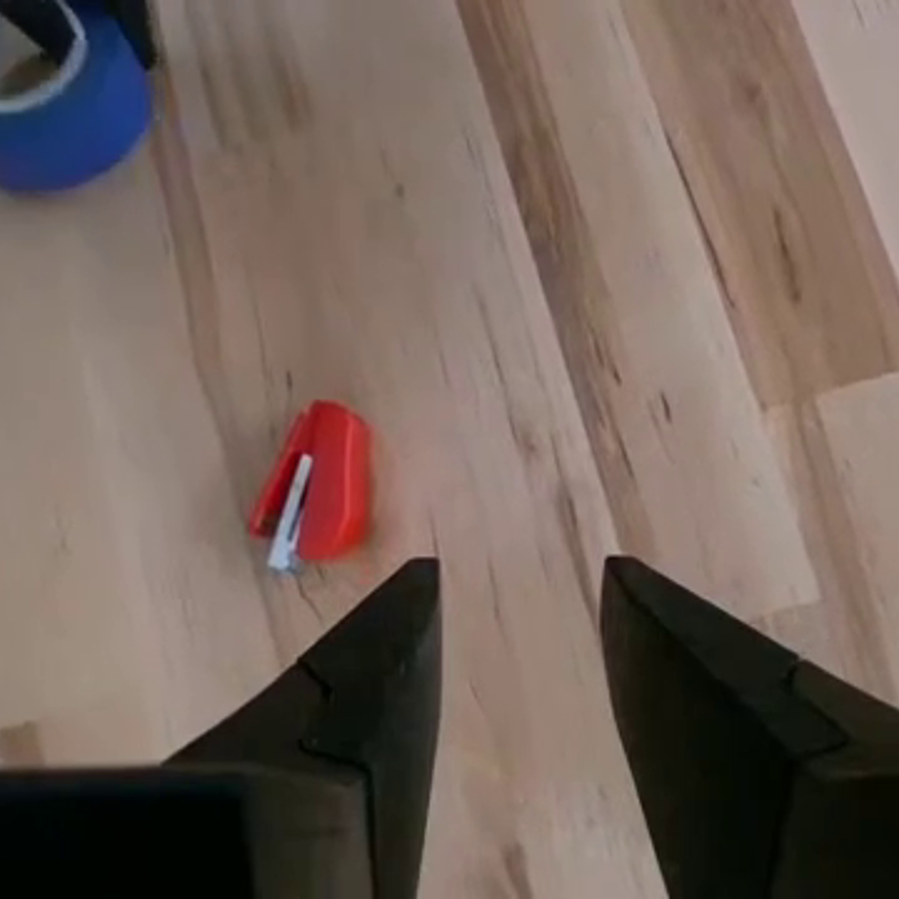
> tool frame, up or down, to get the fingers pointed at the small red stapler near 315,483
Down.
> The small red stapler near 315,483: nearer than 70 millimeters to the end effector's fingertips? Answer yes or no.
No.
